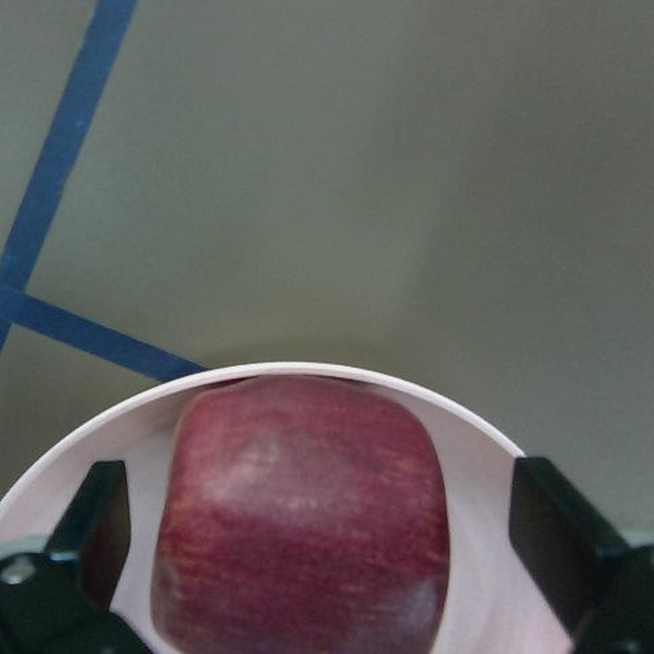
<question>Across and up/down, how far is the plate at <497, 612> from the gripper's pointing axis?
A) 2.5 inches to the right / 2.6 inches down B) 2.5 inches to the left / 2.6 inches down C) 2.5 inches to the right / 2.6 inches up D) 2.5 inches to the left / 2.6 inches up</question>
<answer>A</answer>
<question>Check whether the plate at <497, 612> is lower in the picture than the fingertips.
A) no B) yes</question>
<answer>B</answer>
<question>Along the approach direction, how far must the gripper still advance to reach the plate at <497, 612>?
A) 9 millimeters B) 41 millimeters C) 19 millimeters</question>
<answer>B</answer>
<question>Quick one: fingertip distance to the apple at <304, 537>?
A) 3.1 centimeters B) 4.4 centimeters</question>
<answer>A</answer>
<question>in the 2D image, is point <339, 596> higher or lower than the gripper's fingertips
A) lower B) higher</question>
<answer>A</answer>
